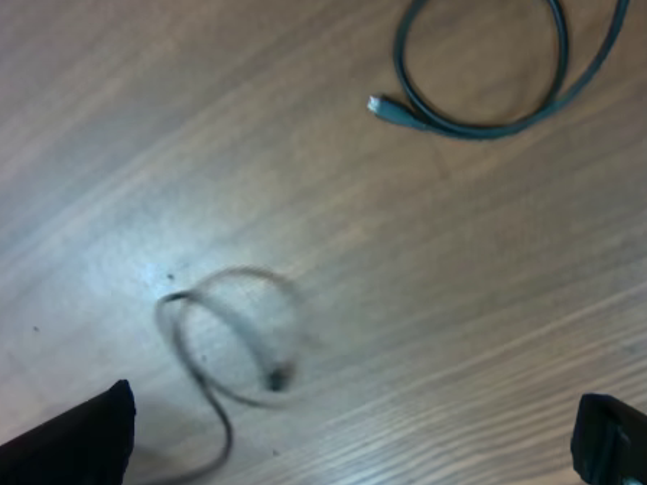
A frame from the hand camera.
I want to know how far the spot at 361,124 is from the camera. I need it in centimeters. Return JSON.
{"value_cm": 34.5}
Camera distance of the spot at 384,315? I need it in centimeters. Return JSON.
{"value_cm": 36.0}
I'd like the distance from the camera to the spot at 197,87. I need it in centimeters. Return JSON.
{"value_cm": 37.9}
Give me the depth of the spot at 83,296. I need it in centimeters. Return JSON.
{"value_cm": 43.9}
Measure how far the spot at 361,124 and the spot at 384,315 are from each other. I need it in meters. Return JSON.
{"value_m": 0.145}
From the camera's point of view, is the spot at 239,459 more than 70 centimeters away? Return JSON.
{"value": false}
